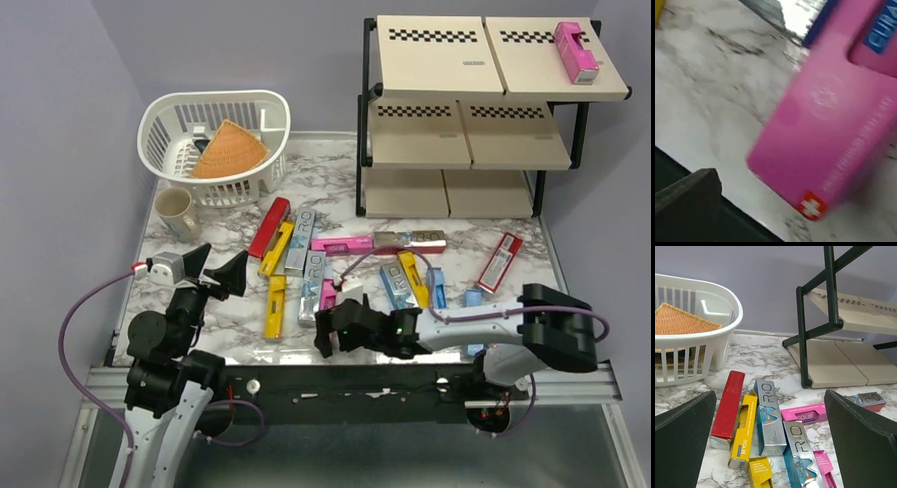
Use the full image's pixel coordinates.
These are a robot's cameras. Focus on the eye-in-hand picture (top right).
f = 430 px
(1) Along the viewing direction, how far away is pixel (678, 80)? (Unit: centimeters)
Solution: Close to 21.8 centimeters.
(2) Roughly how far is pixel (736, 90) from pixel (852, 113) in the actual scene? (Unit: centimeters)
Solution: ~7.5 centimeters
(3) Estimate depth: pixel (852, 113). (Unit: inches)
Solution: Close to 5.5 inches.
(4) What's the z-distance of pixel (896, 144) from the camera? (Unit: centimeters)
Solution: It's about 16.7 centimeters away.
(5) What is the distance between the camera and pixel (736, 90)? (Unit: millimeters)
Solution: Close to 202 millimeters.
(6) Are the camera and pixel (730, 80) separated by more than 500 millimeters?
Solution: no
